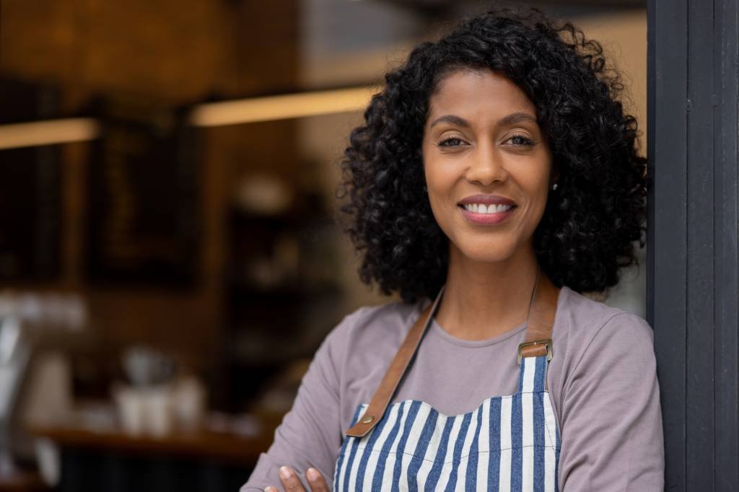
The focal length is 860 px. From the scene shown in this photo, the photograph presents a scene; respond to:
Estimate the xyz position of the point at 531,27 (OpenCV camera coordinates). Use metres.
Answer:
(0.27, -0.36, 1.41)

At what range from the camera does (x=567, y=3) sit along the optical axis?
436 cm

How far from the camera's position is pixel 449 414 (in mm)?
1369

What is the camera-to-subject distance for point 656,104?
1.27m

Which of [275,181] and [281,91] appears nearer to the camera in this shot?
[281,91]

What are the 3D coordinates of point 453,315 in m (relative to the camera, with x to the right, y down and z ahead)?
(0.15, 0.12, 1.52)

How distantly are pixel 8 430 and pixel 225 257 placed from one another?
200cm

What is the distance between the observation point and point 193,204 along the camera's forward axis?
18.0 ft

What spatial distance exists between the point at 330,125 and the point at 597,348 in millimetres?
4820

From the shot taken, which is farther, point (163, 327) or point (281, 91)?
point (163, 327)

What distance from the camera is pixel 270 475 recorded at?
4.86 ft

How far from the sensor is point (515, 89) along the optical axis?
1351 mm

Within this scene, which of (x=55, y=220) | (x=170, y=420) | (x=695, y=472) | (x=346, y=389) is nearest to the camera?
(x=695, y=472)

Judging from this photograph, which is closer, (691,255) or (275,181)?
(691,255)

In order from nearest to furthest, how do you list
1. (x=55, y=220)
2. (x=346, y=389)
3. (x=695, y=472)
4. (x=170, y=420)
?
(x=695, y=472), (x=346, y=389), (x=170, y=420), (x=55, y=220)

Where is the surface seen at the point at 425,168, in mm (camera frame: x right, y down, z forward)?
(95, -132, 1460)

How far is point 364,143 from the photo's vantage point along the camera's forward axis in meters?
1.65

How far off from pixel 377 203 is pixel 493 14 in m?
0.40

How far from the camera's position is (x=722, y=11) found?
121cm

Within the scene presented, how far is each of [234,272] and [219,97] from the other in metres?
1.68

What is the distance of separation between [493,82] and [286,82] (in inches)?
178

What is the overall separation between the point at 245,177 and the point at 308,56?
35.4 inches

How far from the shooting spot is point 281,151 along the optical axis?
233 inches
